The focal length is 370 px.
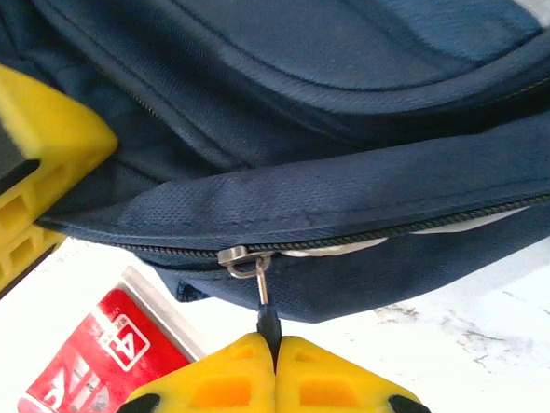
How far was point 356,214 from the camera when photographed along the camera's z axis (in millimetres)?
87

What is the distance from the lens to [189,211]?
9.3 centimetres

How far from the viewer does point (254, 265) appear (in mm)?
99

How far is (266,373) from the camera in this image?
70mm

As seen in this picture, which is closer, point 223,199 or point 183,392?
point 183,392

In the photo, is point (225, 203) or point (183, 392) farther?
point (225, 203)

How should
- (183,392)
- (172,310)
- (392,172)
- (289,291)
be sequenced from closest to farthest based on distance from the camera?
(183,392) → (392,172) → (289,291) → (172,310)

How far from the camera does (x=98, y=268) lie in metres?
0.189

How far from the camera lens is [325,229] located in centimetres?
8.8

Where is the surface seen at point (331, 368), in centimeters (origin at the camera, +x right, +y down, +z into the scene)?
(1.1, 3.2, 7.2)

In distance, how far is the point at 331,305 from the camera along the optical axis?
0.116 metres

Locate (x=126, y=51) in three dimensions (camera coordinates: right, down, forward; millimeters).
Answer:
(-48, -50, 119)

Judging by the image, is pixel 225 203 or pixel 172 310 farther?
pixel 172 310

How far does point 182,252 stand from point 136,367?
0.104 m

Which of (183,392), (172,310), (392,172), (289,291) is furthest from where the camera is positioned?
(172,310)

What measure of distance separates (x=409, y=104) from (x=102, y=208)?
8.9cm

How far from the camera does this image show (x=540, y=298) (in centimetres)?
13.8

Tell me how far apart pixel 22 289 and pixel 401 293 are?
0.649 feet

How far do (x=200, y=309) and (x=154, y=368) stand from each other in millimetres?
34

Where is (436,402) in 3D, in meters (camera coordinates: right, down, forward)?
(0.064, 0.077, 0.141)

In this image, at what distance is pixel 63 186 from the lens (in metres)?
0.096

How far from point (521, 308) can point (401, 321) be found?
0.148 feet

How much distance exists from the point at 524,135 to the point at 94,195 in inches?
4.54
